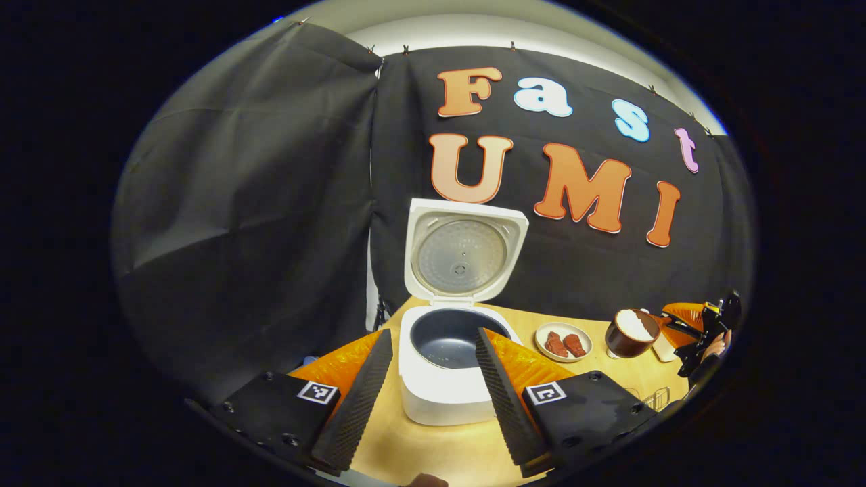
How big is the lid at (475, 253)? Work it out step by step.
Real size ~ 23.6 cm
Endpoints: (405, 247), (516, 258)
Size in pixels = sqrt((516 - 405)**2 + (258 - 247)**2) = 112 px
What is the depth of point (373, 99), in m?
0.767
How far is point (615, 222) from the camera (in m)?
0.553
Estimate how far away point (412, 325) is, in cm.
42.9
